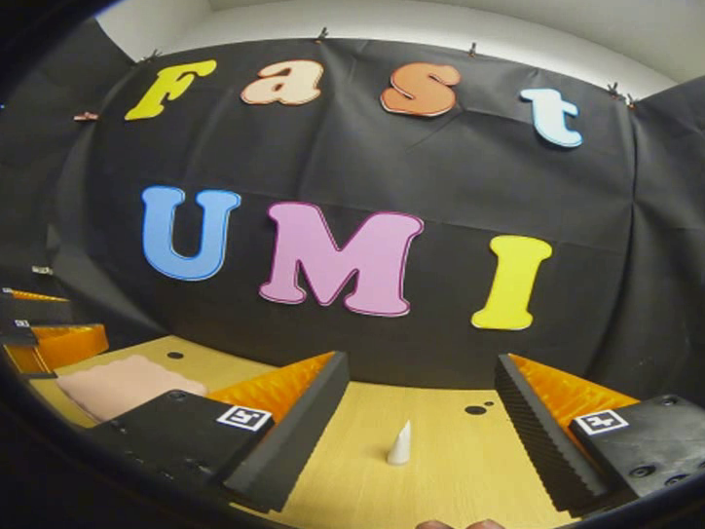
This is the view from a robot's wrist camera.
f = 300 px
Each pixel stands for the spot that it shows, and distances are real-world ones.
distance from the point at x=289, y=441 to the point at x=204, y=373	0.93 m
the point at x=577, y=73 depth estimate	0.57 m
straight-line distance the point at x=624, y=213 to the point at x=253, y=132	1.14 m
farther target (the point at x=253, y=132, the point at x=549, y=451)	The point at x=253, y=132
closest to lens, the point at x=289, y=441 or the point at x=477, y=149	The point at x=289, y=441
the point at x=204, y=373 depth value	0.79 m
depth of the point at x=624, y=213	0.58 m
